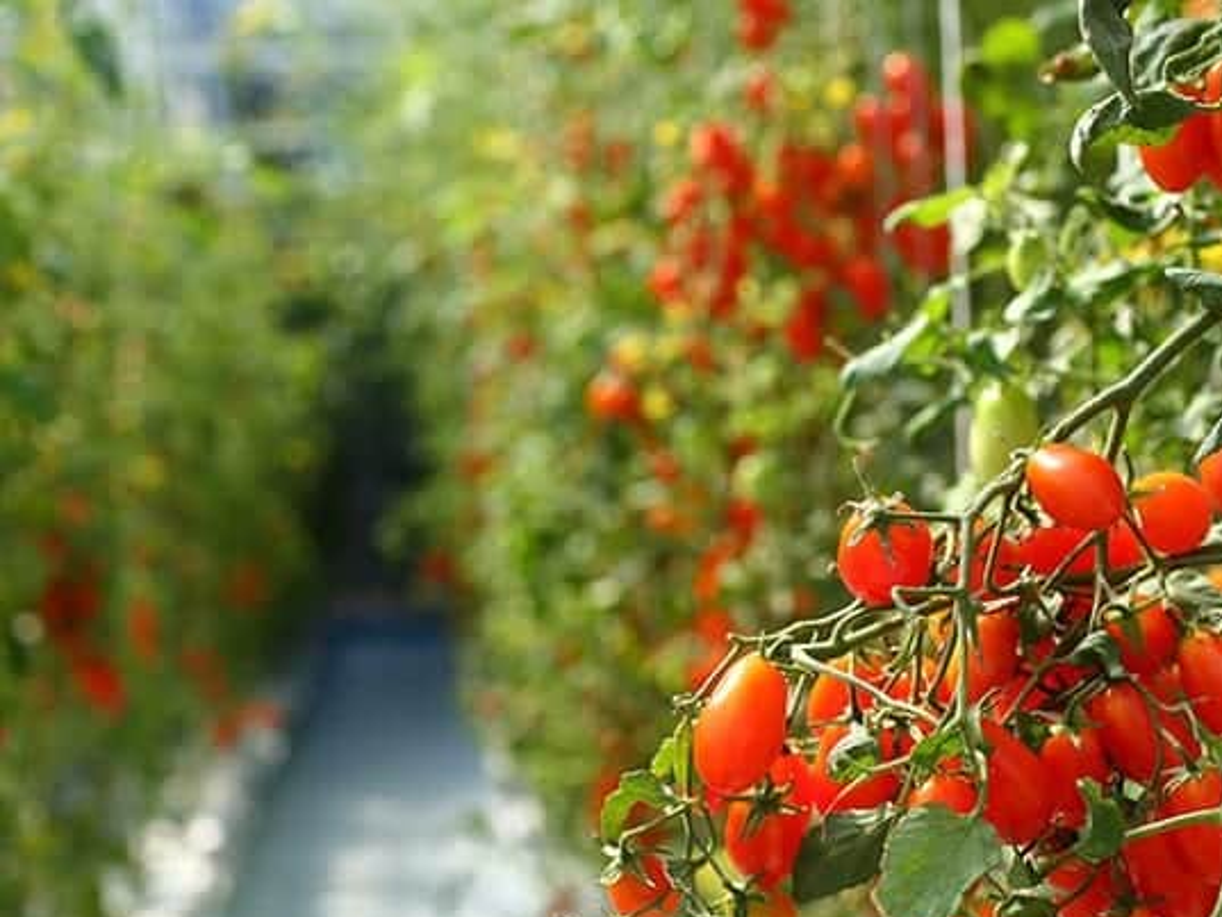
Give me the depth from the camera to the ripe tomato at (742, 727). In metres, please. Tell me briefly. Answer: It's roughly 0.829 meters from the lens.
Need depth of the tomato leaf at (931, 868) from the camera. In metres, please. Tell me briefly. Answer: The tomato leaf at (931, 868) sits about 0.786 meters away.
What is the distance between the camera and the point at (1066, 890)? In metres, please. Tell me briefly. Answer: 0.851 meters, roughly.
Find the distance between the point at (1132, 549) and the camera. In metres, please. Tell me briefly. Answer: Roughly 0.879 meters.
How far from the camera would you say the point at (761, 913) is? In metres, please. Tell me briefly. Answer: About 0.895 meters from the camera.
